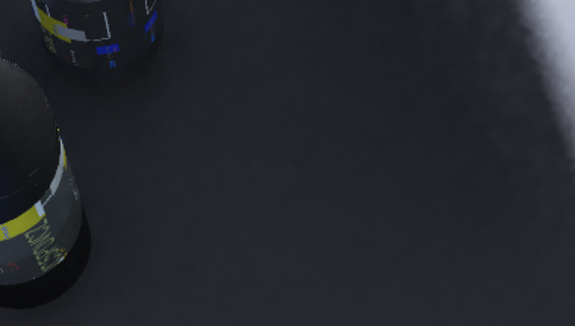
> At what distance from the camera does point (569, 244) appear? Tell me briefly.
In camera coordinates, point (569, 244) has a depth of 649 mm.
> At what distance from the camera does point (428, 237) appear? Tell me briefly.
In camera coordinates, point (428, 237) has a depth of 649 mm.
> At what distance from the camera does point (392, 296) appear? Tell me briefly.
In camera coordinates, point (392, 296) has a depth of 638 mm.
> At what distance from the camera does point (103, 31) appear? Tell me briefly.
In camera coordinates, point (103, 31) has a depth of 621 mm.
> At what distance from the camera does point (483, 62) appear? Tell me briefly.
In camera coordinates, point (483, 62) has a depth of 681 mm.
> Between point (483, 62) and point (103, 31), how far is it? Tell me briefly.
The actual distance between point (103, 31) and point (483, 62) is close to 186 mm.
